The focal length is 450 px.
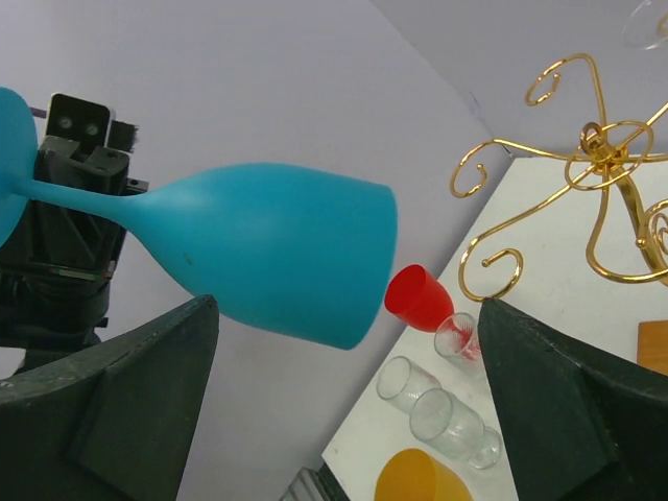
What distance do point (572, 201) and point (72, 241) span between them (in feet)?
2.35

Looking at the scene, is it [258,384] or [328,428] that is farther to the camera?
[328,428]

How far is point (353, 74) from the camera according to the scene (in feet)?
2.54

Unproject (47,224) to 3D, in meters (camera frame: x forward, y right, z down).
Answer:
(0.262, -0.161, -0.014)

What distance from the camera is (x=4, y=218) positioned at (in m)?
0.20

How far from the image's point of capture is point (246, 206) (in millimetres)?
189

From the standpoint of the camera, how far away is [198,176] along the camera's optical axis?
0.665 ft

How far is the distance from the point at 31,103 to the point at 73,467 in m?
0.68

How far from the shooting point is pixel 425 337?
0.81 meters

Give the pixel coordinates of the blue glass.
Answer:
(263, 252)

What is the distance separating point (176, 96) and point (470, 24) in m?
0.46

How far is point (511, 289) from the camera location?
721 mm

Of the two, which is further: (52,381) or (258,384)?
(258,384)

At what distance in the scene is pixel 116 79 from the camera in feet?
2.11

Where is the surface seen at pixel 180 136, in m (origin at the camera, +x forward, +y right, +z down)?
(0.687, -0.229, -0.171)

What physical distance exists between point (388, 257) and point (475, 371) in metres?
0.48

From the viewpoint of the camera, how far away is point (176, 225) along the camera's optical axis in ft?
0.63

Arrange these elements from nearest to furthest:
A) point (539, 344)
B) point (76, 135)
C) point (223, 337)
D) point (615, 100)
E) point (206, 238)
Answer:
1. point (539, 344)
2. point (206, 238)
3. point (76, 135)
4. point (615, 100)
5. point (223, 337)
